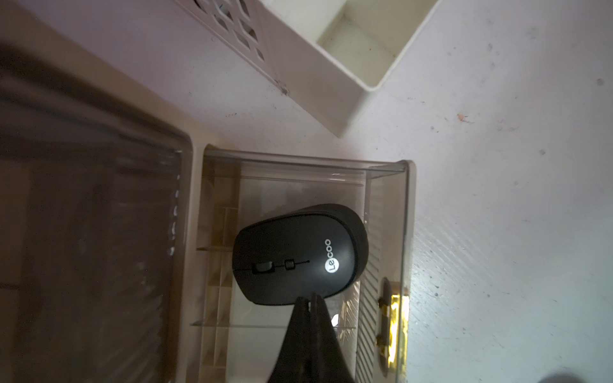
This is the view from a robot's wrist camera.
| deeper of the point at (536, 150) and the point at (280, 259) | The point at (536, 150) |
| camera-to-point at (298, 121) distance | 18.6 cm |
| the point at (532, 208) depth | 18.7 cm |
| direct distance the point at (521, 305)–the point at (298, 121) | 24.5 cm |
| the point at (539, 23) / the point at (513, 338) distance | 25.9 cm |
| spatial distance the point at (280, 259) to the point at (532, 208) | 22.0 cm |
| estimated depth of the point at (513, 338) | 18.5 cm |
